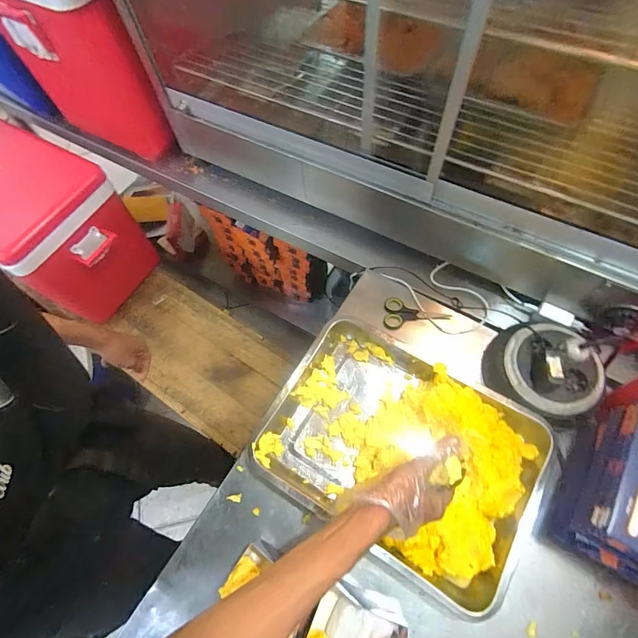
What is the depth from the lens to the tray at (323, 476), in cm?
56.9
